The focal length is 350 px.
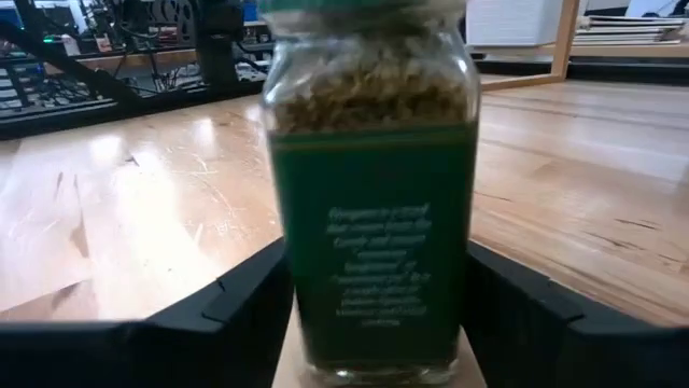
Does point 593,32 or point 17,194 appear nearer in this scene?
point 17,194

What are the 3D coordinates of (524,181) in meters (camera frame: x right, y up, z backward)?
(0.109, 0.007, -0.208)

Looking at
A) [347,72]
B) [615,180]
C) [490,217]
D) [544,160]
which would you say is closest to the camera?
[347,72]

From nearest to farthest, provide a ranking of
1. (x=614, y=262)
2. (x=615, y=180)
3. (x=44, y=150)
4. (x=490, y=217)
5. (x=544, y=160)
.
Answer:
(x=614, y=262) < (x=490, y=217) < (x=615, y=180) < (x=544, y=160) < (x=44, y=150)

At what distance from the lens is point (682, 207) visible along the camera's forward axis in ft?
0.556

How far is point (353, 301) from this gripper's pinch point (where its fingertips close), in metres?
0.028

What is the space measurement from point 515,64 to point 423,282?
1.919ft

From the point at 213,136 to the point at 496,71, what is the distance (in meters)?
0.468

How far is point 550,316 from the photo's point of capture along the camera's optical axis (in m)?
0.061

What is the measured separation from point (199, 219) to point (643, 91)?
485 millimetres

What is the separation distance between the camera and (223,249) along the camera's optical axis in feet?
0.544

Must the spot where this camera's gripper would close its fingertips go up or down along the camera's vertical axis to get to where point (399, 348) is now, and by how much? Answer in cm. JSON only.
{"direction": "down", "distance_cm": 2.1}

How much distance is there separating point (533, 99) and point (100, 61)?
1.886 meters

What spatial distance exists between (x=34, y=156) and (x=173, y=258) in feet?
0.947

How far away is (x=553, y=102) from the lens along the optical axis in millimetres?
375

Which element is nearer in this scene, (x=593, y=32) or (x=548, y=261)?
(x=548, y=261)

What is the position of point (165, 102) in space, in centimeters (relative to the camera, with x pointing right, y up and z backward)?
(-25.2, 13.0, -49.6)

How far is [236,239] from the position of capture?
0.567 ft

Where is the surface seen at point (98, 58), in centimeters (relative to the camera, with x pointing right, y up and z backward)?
(-114.3, 63.4, -162.5)

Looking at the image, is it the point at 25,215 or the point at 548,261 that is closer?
the point at 548,261

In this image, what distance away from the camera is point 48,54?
1.328ft

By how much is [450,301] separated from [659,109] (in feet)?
1.236

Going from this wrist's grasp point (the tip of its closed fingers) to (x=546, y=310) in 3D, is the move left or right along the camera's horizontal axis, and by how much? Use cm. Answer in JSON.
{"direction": "right", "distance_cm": 2.6}

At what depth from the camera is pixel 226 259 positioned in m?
0.158

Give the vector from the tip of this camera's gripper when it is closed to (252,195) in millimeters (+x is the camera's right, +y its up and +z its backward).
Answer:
(-66, 18, -108)

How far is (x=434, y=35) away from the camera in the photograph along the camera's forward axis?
67mm

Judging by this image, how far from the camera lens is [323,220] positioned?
0.075 meters
